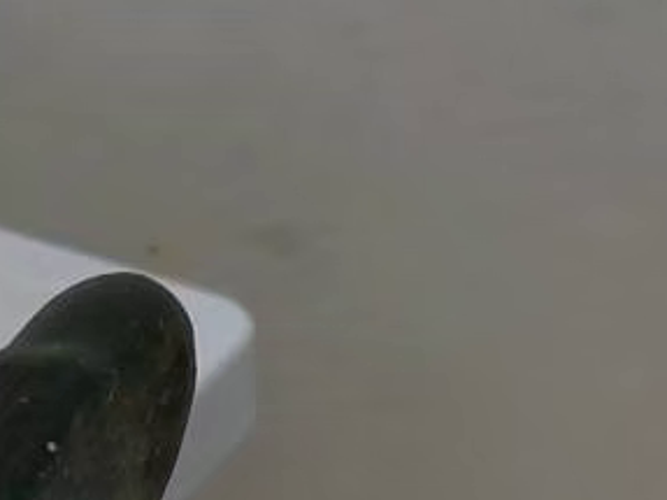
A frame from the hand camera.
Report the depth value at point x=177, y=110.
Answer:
0.478 m.
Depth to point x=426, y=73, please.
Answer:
0.421 m.
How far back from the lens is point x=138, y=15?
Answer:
0.466 m.
